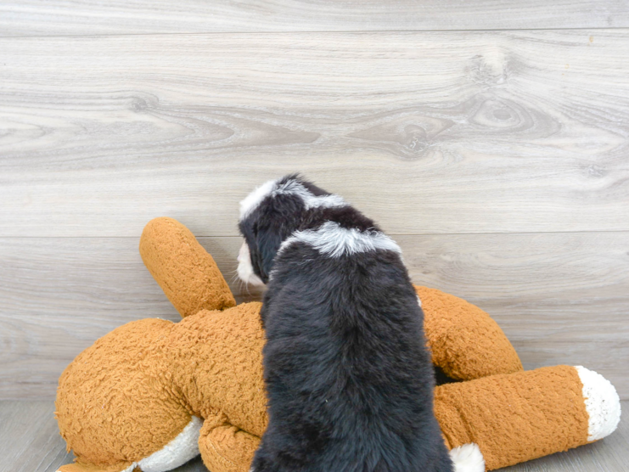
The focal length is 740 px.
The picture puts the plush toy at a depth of 69.0 cm.
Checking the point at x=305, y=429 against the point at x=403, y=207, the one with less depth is the point at x=305, y=429.
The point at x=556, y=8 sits 73.3 cm from the camera.
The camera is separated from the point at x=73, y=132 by 77.4 cm.
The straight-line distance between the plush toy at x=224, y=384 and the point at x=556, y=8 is 48.8 cm.
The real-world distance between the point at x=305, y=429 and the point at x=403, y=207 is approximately 28.5 cm.
